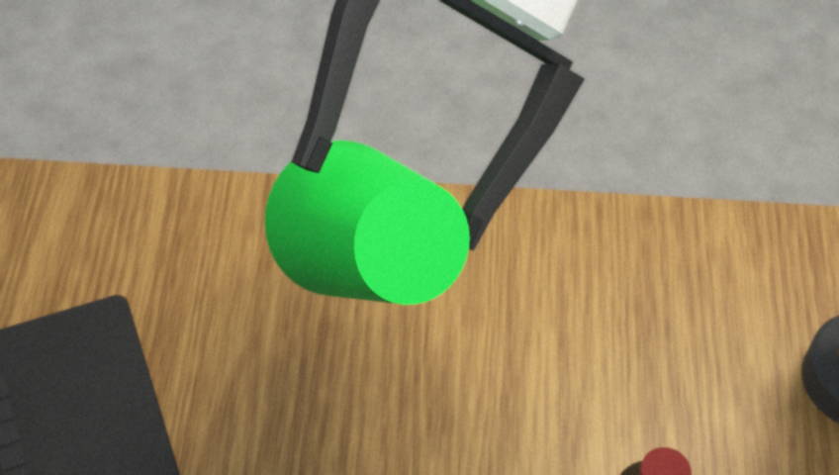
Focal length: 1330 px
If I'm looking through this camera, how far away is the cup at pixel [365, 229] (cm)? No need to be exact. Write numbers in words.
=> sixty-two centimetres
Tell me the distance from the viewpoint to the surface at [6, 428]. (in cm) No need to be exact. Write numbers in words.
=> ninety-four centimetres
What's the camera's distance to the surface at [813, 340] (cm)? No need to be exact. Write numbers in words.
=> ninety-seven centimetres
